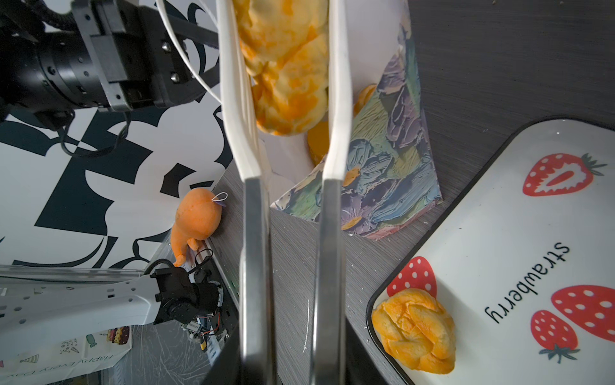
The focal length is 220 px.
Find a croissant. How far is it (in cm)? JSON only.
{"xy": [413, 322], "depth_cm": 25.9}
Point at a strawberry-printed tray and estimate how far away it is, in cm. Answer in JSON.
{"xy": [513, 260], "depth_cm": 25.3}
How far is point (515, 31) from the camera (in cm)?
31.6
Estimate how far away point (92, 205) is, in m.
0.545
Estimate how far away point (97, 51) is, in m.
0.151
